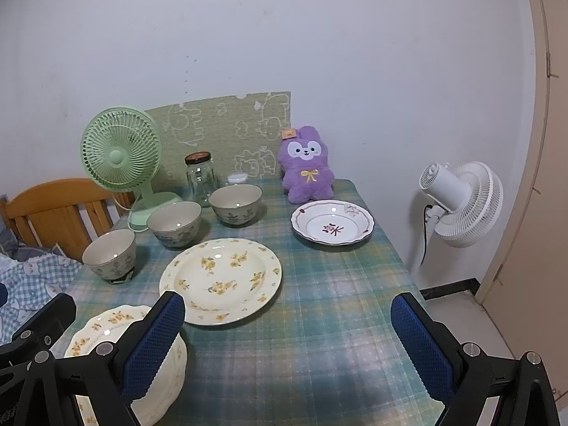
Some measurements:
Query: To hide the white fan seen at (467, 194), which half of the photo should you cover, the right or left?
Result: Right
Query: Starting at the white fan and applying the offset to the purple plush toy twice, on which side of the purple plush toy do you land, left or right?
Result: Left
